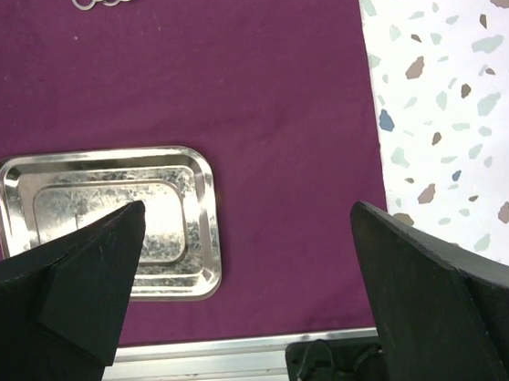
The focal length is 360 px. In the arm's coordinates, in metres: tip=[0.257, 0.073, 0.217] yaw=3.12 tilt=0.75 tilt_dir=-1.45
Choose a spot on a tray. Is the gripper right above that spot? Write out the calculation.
Tray: pixel (47, 196)
Where the gripper would land: (277, 158)
Offset right in the picture ≈ -0.247 m
Offset up in the picture ≈ -0.044 m
Picture right, in the arm's axes = (cos(yaw), sin(yaw)) = (cos(3.12), sin(3.12)) = (-1.000, 0.022)
Picture up, in the arm's axes = (-sin(yaw), cos(yaw)) = (-0.022, -1.000)
Move = offset right · picture right + offset up · picture up = -0.247 · (-1.000, 0.022) + (-0.044) · (-0.022, -1.000) = (0.248, 0.039) m
New position = tip + move = (0.257, 0.073) + (0.248, 0.039) = (0.505, 0.112) m
Distance to move = √(0.248² + 0.039²) = 0.251 m
Lined up (within 0.02 m)? 0.251 ≥ 0.02, so no
